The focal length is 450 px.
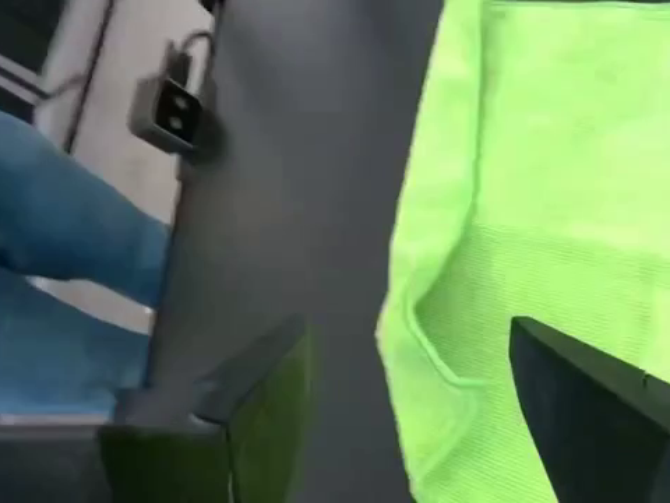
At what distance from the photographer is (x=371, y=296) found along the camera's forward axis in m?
0.276

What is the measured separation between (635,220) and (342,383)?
182 mm

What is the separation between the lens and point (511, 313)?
0.229 metres

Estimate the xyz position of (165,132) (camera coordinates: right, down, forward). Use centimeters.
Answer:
(-12.9, -9.1, 35.6)

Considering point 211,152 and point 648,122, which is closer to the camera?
point 648,122

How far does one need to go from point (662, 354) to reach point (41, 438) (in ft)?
0.770

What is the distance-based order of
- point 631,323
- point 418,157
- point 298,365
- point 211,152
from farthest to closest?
point 211,152 → point 418,157 → point 631,323 → point 298,365

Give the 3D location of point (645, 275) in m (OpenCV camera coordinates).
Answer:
(0.149, 0.012, 0.205)

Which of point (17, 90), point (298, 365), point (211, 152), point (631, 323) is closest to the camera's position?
point (298, 365)

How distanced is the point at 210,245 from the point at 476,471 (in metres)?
0.240

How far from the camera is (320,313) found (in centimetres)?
29.0

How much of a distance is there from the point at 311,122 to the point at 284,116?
0.027 meters

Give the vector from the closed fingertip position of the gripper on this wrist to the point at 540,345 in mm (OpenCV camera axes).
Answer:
(21, -1, -23)

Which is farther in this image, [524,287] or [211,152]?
[211,152]

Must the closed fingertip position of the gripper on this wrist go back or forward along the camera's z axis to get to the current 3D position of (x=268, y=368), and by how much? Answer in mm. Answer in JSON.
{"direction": "back", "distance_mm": 33}

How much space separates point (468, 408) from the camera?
0.222 meters

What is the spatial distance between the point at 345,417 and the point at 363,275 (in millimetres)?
84

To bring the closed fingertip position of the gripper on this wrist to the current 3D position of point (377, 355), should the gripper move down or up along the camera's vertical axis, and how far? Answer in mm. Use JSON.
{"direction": "down", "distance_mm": 42}

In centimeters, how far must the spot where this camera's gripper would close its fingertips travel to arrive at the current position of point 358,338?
16.8

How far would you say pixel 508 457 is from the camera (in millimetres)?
209

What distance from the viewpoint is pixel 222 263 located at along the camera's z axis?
13.39 inches

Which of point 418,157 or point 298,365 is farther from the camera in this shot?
point 418,157

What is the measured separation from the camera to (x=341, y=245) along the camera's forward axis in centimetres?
29.7

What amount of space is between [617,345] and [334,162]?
0.676ft

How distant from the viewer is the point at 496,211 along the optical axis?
0.251 metres

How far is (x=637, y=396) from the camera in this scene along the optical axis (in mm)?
62

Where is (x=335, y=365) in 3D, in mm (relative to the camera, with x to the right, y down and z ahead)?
(1, 69, 275)
